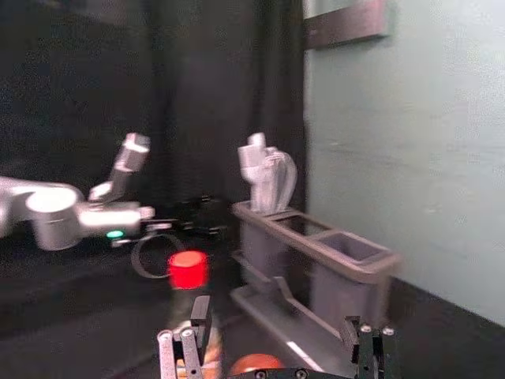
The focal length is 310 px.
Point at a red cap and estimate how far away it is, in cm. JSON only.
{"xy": [186, 264], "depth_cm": 26.1}
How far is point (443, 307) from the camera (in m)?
0.484
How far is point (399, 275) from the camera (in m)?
0.885
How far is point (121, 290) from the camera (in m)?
0.524
